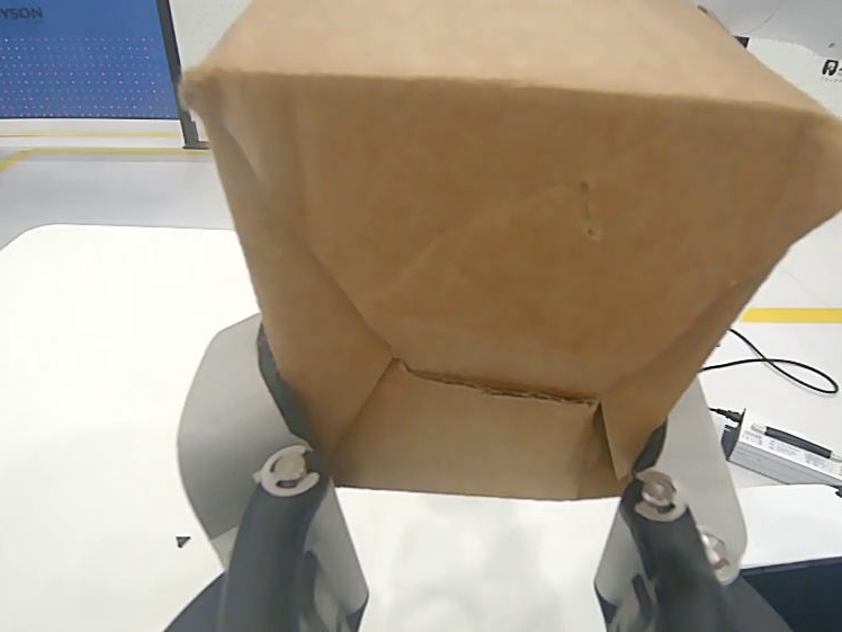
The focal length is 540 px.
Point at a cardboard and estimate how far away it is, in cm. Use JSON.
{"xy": [511, 189], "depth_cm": 6.4}
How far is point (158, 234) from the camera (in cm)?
59.1
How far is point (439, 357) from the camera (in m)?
0.085
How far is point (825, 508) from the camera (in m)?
0.687
